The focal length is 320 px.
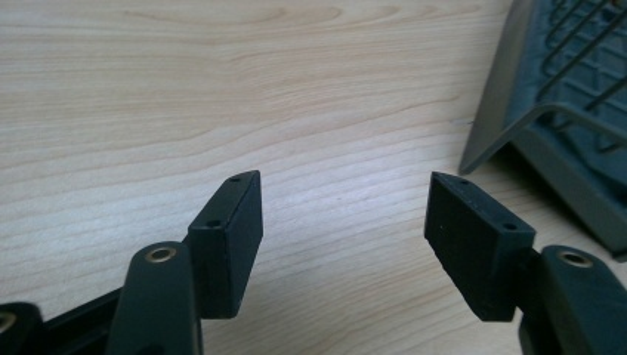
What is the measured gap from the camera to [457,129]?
0.196 meters

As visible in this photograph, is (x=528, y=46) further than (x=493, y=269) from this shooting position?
Yes

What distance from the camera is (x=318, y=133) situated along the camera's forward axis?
0.566 feet

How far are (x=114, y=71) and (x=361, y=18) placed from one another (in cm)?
16.6

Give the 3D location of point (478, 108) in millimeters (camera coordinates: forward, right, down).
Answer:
(206, 106, -45)

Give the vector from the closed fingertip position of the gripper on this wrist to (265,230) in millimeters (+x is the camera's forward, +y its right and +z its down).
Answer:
(27, -31, 15)

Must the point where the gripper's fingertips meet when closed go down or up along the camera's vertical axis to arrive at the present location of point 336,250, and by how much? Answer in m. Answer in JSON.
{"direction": "down", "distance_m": 0.025}

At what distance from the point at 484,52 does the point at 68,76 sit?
270mm

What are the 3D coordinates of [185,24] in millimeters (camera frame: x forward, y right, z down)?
(195, -78, -94)

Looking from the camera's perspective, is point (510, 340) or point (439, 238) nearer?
point (439, 238)

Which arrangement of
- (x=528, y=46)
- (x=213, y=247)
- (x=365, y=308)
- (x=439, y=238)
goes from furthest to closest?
(x=528, y=46), (x=365, y=308), (x=439, y=238), (x=213, y=247)

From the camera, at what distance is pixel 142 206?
136 mm

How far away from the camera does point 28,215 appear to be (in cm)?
12.5

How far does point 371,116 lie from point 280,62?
0.210ft

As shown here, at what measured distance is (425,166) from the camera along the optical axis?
17.6 cm

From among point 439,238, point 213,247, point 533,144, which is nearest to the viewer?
point 213,247

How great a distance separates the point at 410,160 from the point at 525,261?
0.364 ft

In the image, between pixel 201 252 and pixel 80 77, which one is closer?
pixel 201 252

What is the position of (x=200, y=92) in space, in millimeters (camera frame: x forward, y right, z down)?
(171, -61, -46)

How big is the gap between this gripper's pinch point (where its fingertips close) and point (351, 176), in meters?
0.051

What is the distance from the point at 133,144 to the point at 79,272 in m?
0.059

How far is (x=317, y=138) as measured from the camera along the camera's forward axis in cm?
17.1

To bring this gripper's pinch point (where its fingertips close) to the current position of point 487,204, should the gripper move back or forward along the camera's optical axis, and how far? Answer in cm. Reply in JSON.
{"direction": "back", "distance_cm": 3.5}

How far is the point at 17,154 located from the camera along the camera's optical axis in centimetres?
13.6

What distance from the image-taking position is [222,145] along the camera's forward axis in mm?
158

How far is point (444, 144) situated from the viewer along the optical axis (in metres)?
0.187

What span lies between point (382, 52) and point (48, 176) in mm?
198
